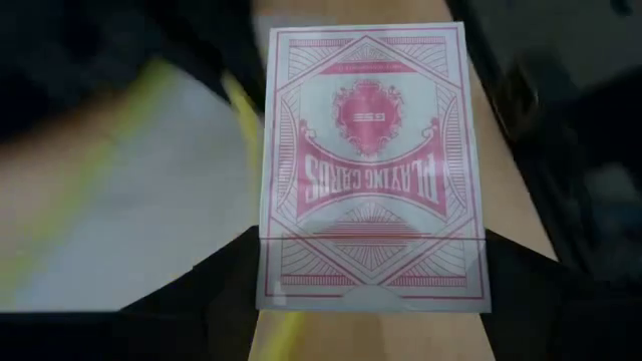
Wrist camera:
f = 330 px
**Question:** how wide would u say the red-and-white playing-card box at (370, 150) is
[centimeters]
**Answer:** 6.8 cm

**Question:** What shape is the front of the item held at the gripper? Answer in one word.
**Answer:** Rectangular

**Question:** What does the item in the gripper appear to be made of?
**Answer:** Thin printed cardboard

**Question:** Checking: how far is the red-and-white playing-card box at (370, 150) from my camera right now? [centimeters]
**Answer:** 10.5 cm

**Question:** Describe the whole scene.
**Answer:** A white box with a pinkish-red printed design is held up close to the camera, with its lettering upside down, between dark gripper parts. Behind it is a light brown surface, with a blurry pale area and yellow streaks on the left. The upper left and right side of the view are dark and hard to make out.

